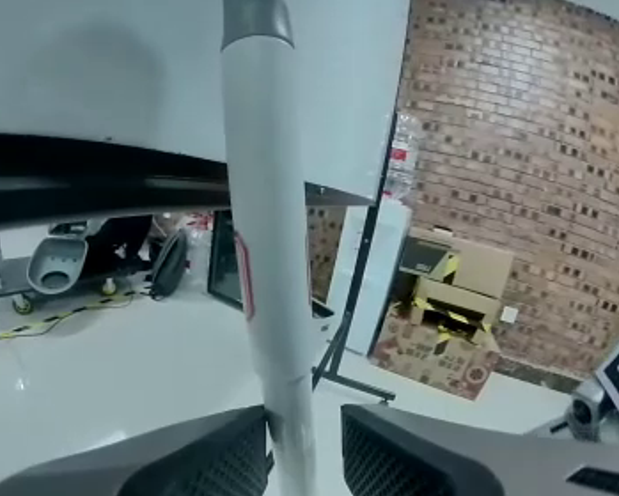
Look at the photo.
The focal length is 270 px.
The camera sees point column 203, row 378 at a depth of 96.8 centimetres.
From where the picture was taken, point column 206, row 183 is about 9.8 centimetres away.
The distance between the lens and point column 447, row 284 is 117.5 centimetres.
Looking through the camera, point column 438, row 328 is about 114.8 centimetres away.
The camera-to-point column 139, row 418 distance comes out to 70.2 centimetres.
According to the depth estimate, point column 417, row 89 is 140.0 centimetres from the camera.
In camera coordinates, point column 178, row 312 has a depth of 139.6 centimetres.
